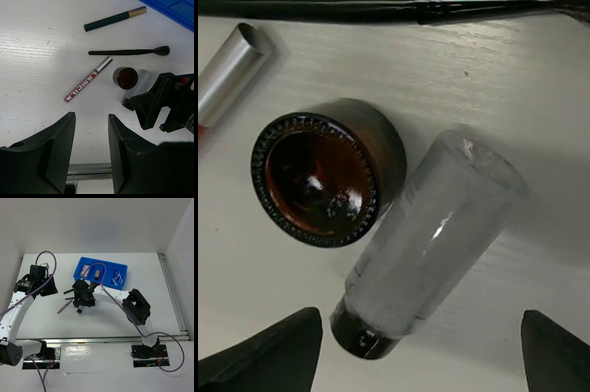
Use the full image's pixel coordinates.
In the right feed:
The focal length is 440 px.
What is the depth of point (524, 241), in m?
0.166
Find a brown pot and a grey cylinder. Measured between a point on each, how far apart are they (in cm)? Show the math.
Brown pot: pixel (328, 171), depth ≈ 13.9 cm
Grey cylinder: pixel (429, 234), depth ≈ 14.0 cm
Offset in the image plane ≈ 3.8 cm
Depth offset = 14.0 - 13.9 = 0.1 cm
Straight-line distance = √(offset in the image plane² + depth offset²) = √(3.8² + 0.1²) = 3.8 cm
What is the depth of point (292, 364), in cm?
12.3
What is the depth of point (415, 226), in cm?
14.1
